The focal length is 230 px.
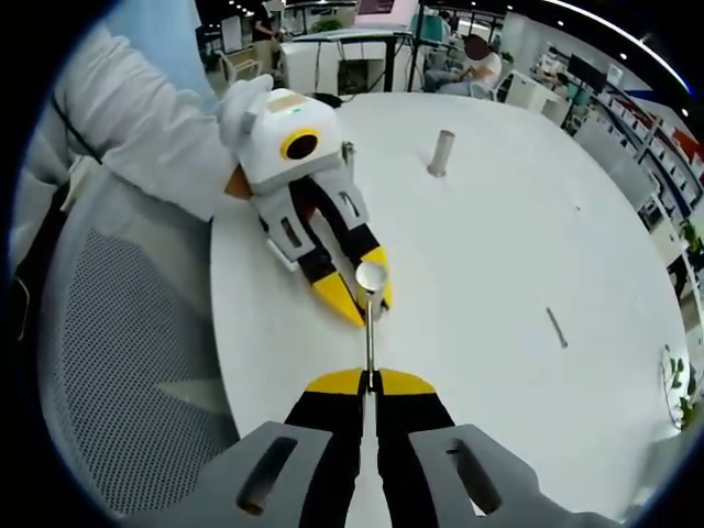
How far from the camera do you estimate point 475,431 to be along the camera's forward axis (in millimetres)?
51

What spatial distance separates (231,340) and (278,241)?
0.329ft

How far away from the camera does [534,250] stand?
23.5 cm

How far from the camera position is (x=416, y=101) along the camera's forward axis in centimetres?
44.7

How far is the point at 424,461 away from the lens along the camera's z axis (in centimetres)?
4.2

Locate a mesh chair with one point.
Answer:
(133, 364)

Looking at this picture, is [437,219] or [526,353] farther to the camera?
[437,219]

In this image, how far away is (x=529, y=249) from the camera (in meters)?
0.236

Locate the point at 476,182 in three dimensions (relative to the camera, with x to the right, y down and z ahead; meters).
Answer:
(0.161, -0.123, 0.292)

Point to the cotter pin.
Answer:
(371, 342)

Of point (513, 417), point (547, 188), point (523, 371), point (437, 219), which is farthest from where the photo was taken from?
point (547, 188)

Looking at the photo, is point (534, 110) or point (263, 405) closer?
point (263, 405)

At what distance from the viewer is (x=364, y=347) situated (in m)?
0.178

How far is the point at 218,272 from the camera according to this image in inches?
8.10

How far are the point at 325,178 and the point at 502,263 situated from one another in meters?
0.200

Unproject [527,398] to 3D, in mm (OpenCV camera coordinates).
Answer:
(151, 122, 151)

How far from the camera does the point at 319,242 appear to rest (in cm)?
16.9

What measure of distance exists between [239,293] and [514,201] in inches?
14.37

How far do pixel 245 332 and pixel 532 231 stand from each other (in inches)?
13.95
